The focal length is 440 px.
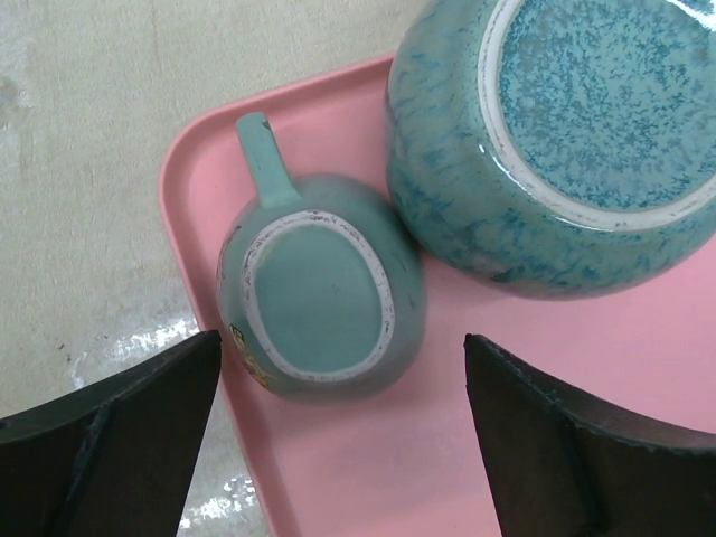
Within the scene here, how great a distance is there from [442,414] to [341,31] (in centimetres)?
17.0

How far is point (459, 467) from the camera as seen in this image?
0.186 metres

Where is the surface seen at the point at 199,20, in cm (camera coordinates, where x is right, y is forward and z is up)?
(-7.1, 18.5, 10.8)

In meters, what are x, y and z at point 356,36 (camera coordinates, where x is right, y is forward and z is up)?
(-0.004, 0.188, 0.102)

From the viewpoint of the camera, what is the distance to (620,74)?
0.342 feet

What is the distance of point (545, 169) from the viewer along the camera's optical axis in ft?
0.334

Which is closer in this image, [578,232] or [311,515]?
[578,232]

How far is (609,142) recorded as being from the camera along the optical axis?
104 millimetres

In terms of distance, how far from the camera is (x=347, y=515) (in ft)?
0.604

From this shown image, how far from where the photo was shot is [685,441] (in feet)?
0.208

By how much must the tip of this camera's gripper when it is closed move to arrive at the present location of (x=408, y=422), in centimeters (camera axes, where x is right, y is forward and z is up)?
(2.7, 3.7, -4.0)

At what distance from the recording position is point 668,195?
0.104m

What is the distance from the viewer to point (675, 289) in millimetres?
191

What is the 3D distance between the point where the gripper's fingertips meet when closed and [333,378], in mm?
26

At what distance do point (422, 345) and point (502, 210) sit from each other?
9.3 centimetres

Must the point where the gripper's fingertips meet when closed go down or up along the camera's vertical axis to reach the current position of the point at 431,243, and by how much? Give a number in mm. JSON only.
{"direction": "up", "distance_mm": 33}

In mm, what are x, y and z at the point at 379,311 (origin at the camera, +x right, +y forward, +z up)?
(4, 123, -11)

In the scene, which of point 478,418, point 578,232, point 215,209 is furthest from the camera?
point 215,209

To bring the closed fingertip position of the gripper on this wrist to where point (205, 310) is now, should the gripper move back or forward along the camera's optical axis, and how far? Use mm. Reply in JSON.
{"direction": "forward", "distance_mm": 29}

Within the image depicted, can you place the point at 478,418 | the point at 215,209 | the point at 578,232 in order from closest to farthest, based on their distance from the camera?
the point at 578,232
the point at 478,418
the point at 215,209

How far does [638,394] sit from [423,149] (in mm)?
156

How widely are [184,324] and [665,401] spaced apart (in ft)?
0.695

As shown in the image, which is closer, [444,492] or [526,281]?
[526,281]

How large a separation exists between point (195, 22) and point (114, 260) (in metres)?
0.107

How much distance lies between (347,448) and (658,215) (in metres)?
0.143

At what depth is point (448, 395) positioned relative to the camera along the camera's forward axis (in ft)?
0.611

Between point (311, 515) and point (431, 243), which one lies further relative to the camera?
point (311, 515)
